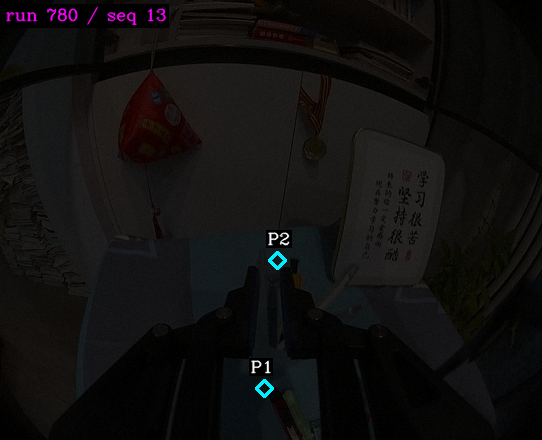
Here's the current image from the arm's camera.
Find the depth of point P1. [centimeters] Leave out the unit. 17.4
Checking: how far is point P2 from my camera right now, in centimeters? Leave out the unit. 33.8
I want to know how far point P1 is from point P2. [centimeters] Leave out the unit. 20.4
